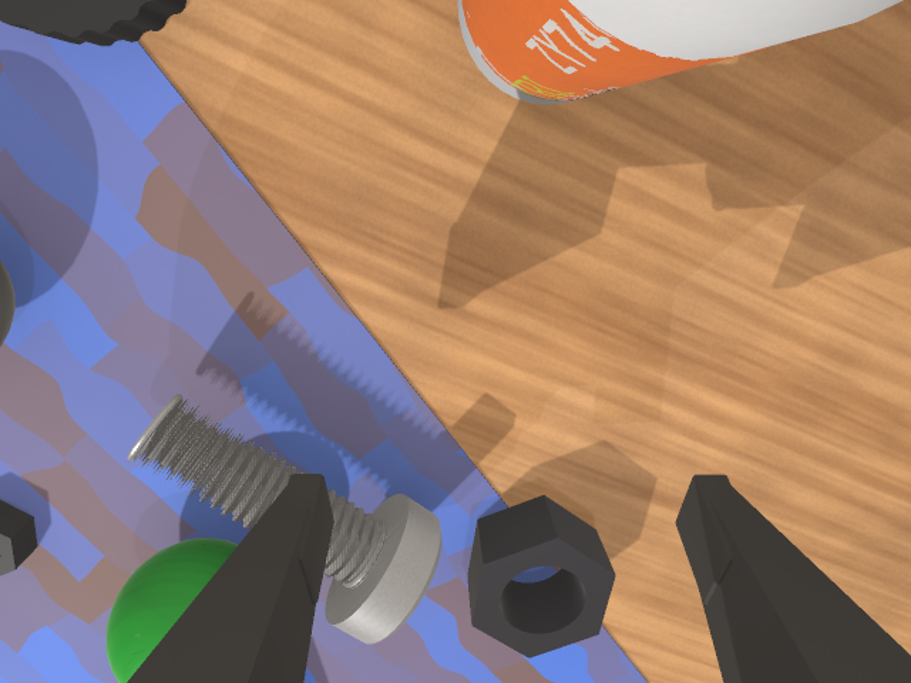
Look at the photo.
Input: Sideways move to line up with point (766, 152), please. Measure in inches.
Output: 2.7in right
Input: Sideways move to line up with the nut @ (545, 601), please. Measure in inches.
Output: 0.7in right
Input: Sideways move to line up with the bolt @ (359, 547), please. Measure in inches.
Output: 1.4in left
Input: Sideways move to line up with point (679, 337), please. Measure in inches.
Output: 2.1in right
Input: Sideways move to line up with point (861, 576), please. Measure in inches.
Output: 5.0in right
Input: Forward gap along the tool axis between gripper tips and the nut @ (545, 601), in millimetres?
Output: 16mm
